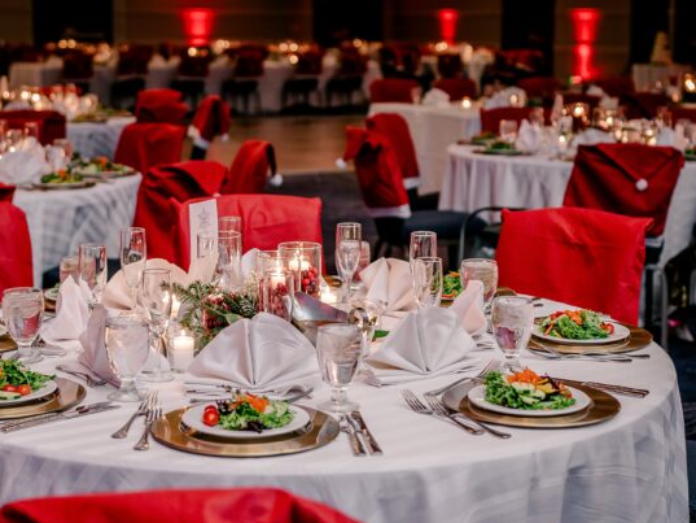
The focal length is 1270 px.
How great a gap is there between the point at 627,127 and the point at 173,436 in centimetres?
542

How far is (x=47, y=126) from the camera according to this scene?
25.3 ft

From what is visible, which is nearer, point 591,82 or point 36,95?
point 36,95

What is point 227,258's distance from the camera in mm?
2931

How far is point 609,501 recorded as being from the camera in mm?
2335

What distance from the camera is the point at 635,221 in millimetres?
3593

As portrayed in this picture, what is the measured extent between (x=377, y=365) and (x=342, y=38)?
69.6ft

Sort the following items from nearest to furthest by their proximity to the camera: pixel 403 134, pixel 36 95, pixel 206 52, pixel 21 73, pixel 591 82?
pixel 403 134 → pixel 36 95 → pixel 591 82 → pixel 21 73 → pixel 206 52

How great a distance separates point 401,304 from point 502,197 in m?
3.68

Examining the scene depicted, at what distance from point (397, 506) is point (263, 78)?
1691cm

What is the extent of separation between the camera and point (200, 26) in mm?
24791

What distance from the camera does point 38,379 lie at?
248 centimetres

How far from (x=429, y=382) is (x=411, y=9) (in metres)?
23.4

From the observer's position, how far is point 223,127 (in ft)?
29.4

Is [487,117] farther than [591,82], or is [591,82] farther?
[591,82]

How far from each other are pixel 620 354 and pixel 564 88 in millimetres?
11836

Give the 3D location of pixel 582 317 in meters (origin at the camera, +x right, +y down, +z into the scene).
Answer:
(0.55, 0.13, 2.99)

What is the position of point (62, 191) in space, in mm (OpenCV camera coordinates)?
(-1262, -310, 5612)

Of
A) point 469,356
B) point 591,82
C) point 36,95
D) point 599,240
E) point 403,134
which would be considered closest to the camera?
point 469,356

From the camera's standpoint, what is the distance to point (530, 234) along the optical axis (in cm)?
367

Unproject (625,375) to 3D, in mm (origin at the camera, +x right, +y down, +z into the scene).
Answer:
(576, 236, 2662)

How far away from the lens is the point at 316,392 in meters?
2.51

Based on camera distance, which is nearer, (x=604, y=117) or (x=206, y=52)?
(x=604, y=117)
